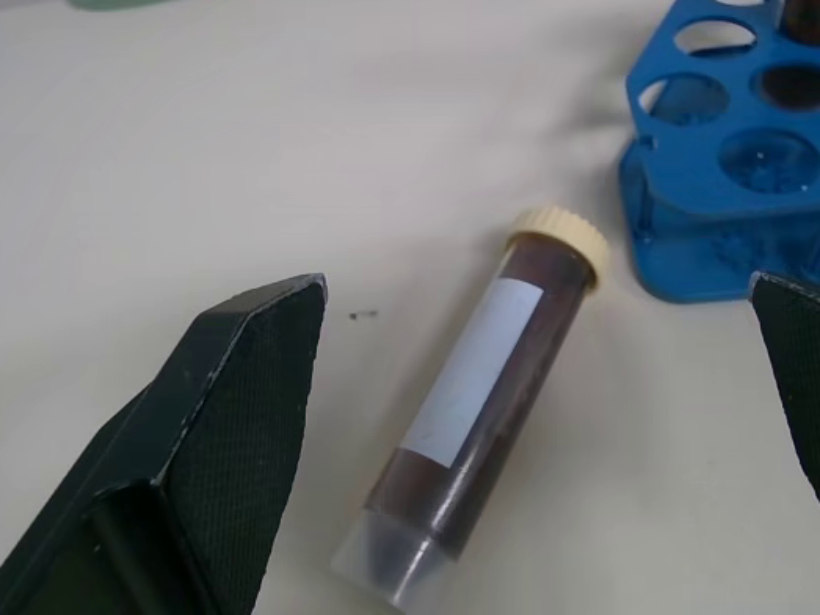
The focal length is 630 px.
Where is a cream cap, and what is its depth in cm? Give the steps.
Pixel: (565, 234)
Opposite edges: (519, 218), (609, 265)
Size in pixels = sqrt((609 - 519)^2 + (265 - 218)^2) = 102 px
Physical size ≈ 3.2 cm
Distance = focal length * physical size / size in pixels = 630 * 3.2 / 102 = 19.8 cm
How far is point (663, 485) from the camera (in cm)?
16.4
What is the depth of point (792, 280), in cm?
9.5
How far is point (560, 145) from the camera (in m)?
0.252
